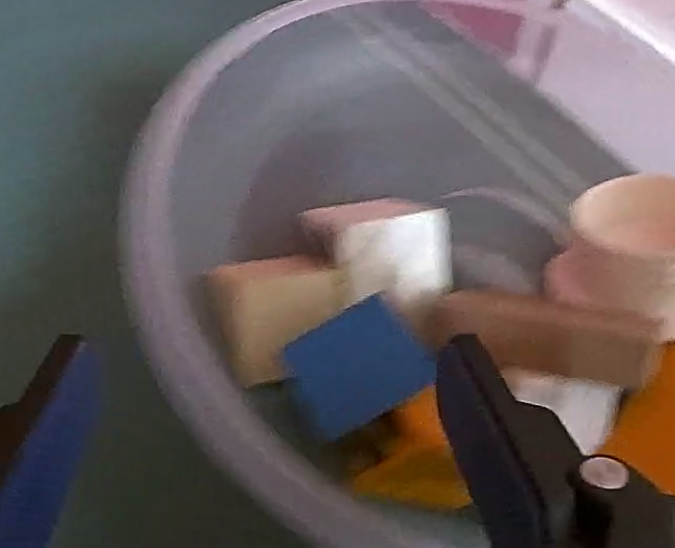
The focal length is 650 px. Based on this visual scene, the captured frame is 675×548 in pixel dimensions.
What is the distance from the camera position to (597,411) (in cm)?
15.5

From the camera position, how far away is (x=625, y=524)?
71 millimetres

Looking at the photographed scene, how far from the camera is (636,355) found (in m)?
0.146

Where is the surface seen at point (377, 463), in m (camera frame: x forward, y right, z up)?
(0.147, 0.010, -0.044)

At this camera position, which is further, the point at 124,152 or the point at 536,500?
the point at 124,152

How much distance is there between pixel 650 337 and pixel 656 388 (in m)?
0.022

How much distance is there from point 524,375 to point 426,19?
157mm

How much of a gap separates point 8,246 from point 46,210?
0.018 m

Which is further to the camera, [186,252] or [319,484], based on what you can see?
[186,252]

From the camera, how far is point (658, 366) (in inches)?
6.33

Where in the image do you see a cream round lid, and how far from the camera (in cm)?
(653, 247), 16.8 cm

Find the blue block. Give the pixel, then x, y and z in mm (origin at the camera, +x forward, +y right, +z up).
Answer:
[354, 367], at (149, 4, -22)

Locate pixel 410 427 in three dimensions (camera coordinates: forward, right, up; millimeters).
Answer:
(141, 17, -34)

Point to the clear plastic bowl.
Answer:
(165, 278)

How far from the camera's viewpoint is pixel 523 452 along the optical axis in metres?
0.086

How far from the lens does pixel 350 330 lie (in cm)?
15.3

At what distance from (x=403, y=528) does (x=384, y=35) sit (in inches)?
7.35

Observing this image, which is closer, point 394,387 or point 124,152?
point 394,387

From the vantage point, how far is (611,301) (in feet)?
0.567

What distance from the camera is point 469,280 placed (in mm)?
202
